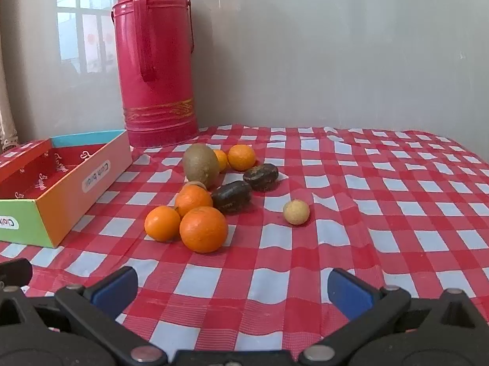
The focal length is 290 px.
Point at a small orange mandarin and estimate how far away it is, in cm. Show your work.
Position in the image: (163, 220)
Opposite edges: (162, 206), (162, 241)
Size in pixels = 241 - 206 = 35 px
True size: about 3.3 cm
Depth = focal length * true size / size in pixels = 290 * 3.3 / 35 = 27.3 cm
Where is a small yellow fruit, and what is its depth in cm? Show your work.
Position in the image: (295, 211)
Opposite edges: (287, 202), (305, 221)
Size in pixels = sqrt((305 - 287)^2 + (221 - 202)^2) = 26 px
True size: about 2.5 cm
Depth = focal length * true size / size in pixels = 290 * 2.5 / 26 = 27.9 cm
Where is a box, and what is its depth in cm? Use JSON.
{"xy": [28, 184], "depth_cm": 39.5}
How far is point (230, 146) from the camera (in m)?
0.507
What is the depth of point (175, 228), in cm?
26.6
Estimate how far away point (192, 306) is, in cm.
20.0
